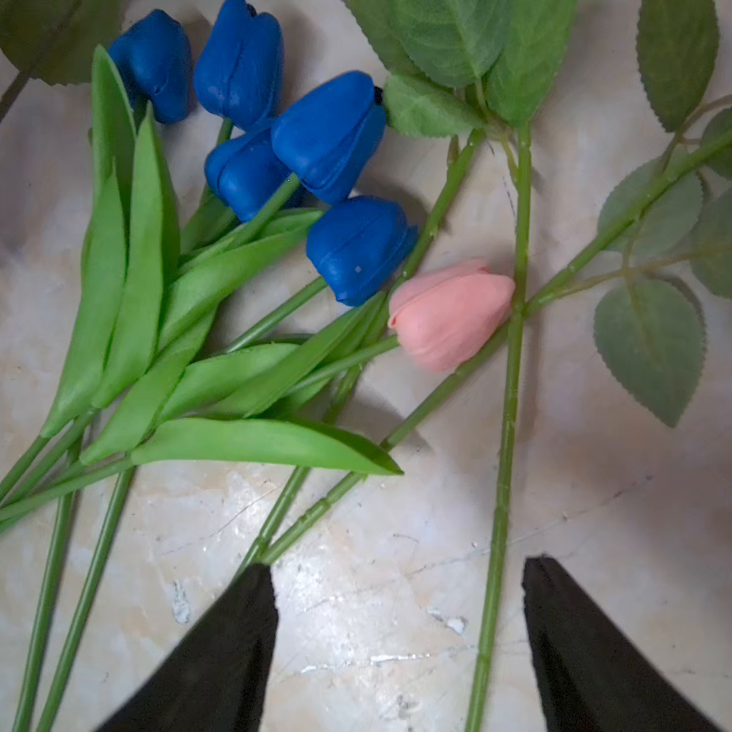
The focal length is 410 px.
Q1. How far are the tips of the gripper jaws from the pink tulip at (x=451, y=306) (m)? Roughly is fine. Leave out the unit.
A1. 0.08

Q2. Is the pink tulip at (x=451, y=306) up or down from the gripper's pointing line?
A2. up

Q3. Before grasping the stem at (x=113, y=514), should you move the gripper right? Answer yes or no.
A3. no

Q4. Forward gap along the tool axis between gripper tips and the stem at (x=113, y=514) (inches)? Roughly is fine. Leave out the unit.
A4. 3

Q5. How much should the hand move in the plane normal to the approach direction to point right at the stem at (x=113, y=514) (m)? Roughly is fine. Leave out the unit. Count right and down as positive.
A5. [-0.13, 0.05]

